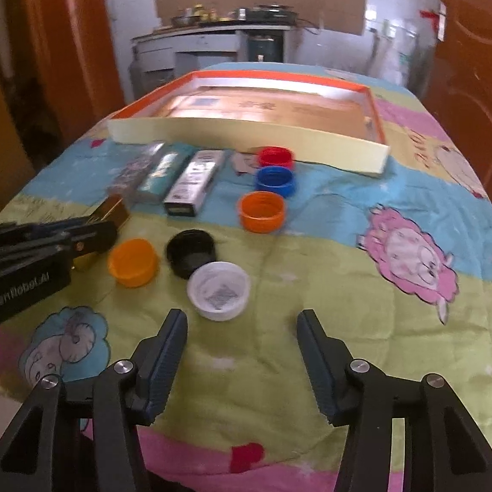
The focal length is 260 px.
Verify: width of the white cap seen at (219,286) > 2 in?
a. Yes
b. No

b

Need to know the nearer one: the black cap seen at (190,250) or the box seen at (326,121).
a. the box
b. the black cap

b

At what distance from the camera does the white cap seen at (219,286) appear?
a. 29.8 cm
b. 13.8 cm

b

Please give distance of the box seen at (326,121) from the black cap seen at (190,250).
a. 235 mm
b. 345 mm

a

